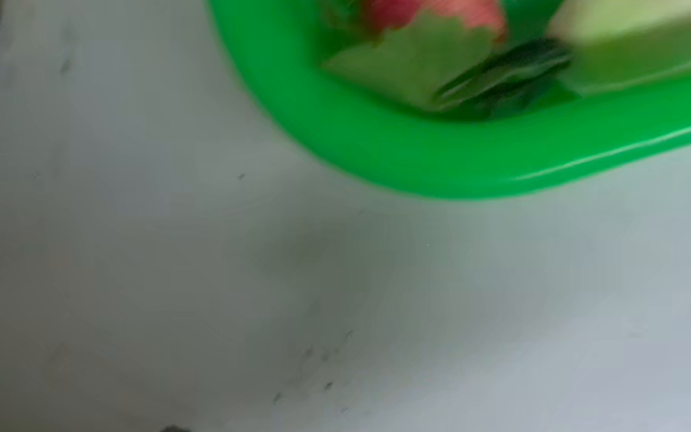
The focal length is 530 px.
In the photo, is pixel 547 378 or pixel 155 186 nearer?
pixel 547 378

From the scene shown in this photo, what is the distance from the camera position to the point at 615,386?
0.186 m

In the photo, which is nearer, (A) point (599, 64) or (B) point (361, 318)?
(A) point (599, 64)

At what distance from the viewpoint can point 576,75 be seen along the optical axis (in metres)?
0.162

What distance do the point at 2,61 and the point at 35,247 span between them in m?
0.079

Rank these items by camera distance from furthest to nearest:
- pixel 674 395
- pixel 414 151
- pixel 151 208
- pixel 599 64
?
pixel 151 208 → pixel 674 395 → pixel 599 64 → pixel 414 151

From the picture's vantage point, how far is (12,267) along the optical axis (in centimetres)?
24.0

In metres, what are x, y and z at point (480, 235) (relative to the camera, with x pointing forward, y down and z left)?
(0.203, 0.007, -0.055)

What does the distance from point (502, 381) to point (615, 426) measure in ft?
0.143

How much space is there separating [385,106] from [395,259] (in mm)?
96

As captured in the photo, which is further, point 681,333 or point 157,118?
point 157,118

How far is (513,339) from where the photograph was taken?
7.71 inches

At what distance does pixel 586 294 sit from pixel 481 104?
0.317ft

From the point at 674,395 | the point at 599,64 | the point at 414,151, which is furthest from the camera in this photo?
the point at 674,395

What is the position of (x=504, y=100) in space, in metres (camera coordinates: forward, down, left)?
(0.138, -0.030, -0.045)

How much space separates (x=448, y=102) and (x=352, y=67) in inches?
1.11

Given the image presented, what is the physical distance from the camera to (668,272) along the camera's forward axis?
0.186m

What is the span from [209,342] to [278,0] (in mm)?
134

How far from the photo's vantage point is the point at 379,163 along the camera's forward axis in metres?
0.117

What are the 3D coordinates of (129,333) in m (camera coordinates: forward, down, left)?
(0.227, 0.040, 0.079)

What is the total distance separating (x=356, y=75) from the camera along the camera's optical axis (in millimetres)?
121

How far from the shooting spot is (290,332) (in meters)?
0.214

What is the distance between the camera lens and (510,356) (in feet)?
0.641
